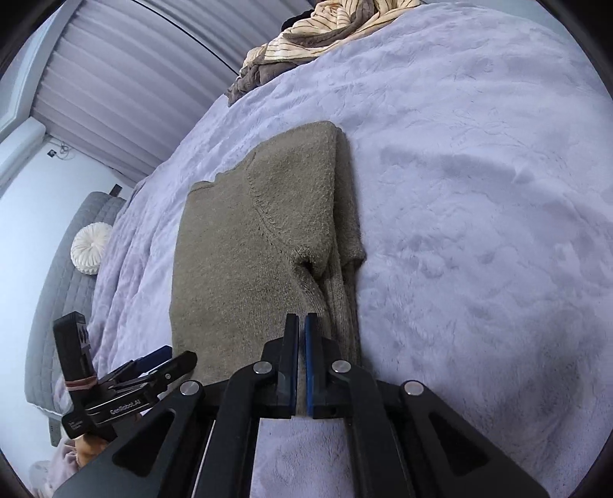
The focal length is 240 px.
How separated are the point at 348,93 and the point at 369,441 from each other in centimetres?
30.4

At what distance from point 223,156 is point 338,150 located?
0.310m

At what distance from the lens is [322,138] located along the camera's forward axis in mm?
185

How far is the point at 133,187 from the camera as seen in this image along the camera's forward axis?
1.867 m

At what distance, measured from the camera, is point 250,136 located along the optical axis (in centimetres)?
33.4

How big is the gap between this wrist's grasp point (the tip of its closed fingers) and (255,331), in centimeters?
4.4

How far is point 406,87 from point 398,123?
58mm

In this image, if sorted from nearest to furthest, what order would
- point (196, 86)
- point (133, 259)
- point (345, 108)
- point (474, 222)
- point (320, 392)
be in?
point (320, 392) < point (474, 222) < point (345, 108) < point (133, 259) < point (196, 86)

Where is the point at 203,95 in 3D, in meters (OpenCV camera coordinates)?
(-0.717, -1.226, 1.318)

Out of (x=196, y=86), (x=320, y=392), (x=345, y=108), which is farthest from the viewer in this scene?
(x=196, y=86)

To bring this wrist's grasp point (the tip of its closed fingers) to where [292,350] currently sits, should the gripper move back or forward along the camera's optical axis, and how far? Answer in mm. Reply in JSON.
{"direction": "back", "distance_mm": 36}

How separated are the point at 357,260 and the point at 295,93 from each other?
0.320m

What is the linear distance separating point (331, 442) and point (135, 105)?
7.072 feet

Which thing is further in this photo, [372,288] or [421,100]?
[421,100]

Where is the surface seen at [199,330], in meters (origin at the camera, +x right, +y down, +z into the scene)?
(-0.093, 0.063, 0.196)

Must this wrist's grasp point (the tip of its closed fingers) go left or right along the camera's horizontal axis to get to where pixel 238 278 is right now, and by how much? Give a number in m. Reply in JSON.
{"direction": "left", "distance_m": 0.048}

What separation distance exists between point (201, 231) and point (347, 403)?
0.231m

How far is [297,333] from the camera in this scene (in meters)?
0.109

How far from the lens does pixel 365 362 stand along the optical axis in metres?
0.113

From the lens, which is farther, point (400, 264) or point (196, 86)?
point (196, 86)

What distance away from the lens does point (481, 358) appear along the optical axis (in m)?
0.076

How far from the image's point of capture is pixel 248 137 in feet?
1.118

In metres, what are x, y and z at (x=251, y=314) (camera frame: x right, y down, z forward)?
(-0.034, 0.037, 0.160)

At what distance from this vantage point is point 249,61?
2.246 ft

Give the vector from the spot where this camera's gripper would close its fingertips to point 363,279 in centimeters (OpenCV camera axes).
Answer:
(3.6, -2.6, 1.0)

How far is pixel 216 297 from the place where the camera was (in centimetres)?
18.5
